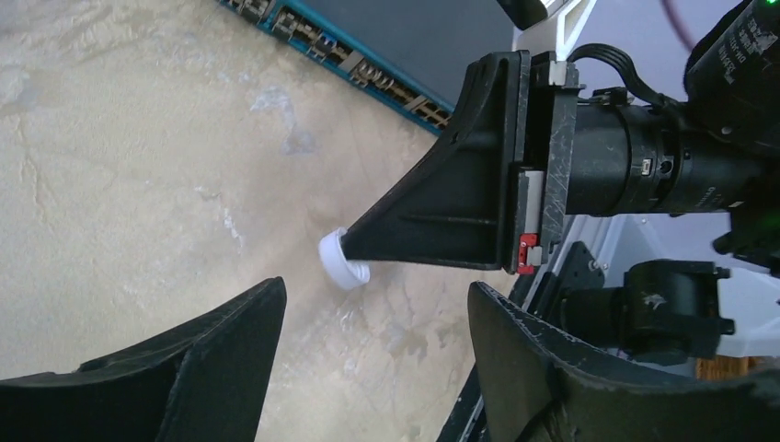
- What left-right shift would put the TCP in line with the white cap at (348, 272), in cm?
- With respect to the gripper tips, the lateral displacement of the white cap at (348, 272) is 1.5 cm to the left.
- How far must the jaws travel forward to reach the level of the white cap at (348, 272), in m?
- The fingertips would draw level with the white cap at (348, 272) after a forward move of 0.030 m.
